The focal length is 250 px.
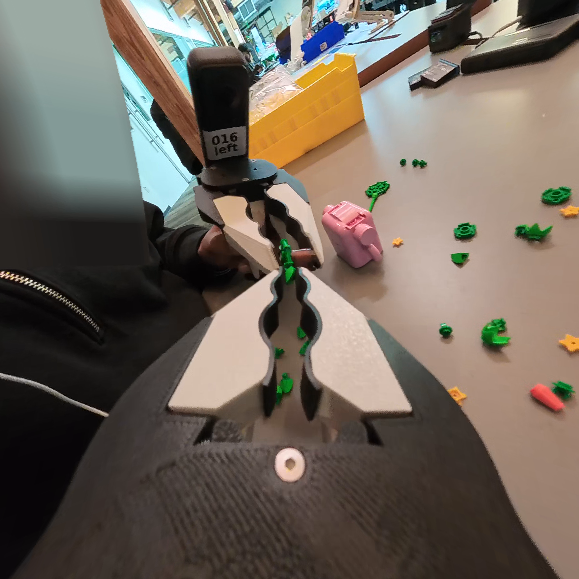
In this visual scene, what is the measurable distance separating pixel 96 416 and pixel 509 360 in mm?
274

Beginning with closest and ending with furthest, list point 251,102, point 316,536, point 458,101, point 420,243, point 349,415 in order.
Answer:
point 316,536 < point 349,415 < point 420,243 < point 458,101 < point 251,102

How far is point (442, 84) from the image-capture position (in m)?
0.43

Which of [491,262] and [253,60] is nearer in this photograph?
[491,262]

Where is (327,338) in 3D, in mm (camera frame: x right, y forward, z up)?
(13, 85, -17)

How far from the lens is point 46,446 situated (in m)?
0.15

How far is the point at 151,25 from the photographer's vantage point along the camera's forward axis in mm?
4517

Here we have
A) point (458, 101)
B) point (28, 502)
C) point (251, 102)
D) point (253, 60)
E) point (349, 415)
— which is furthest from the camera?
point (253, 60)

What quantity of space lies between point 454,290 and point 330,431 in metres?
0.14

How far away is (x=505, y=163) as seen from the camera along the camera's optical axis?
0.794 feet

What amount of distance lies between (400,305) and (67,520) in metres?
0.20

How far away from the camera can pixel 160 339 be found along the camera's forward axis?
259mm

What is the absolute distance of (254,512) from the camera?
0.142ft

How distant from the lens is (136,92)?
467.7 cm

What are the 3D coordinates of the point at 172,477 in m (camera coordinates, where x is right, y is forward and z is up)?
(-0.022, 0.048, -0.036)

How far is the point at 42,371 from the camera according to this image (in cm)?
16.9

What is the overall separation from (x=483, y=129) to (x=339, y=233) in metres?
0.24

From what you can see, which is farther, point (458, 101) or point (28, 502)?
point (458, 101)

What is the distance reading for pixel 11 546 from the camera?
136 mm

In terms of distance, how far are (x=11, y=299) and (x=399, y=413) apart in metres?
0.25

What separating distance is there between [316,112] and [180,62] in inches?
252.38

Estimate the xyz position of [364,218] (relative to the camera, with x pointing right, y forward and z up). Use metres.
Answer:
(0.065, 0.217, 0.061)

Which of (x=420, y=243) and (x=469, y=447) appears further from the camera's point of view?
(x=420, y=243)
